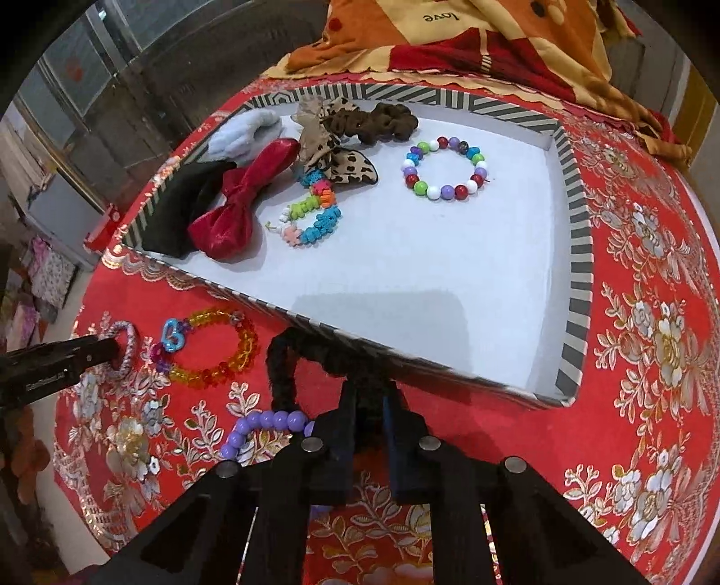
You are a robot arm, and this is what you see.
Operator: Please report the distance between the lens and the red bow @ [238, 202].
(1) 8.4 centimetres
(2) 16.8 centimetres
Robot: 2
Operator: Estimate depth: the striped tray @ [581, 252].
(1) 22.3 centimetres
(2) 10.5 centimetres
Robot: 2
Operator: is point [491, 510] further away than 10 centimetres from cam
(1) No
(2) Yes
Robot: 1
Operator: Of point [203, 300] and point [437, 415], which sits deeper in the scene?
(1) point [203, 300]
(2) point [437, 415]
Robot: 1
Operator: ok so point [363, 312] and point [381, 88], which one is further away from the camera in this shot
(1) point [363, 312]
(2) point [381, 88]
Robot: 2
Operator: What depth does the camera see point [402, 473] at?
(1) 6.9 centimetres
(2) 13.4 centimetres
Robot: 1
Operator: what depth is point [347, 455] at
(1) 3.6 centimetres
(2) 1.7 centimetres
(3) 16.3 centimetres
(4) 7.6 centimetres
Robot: 4
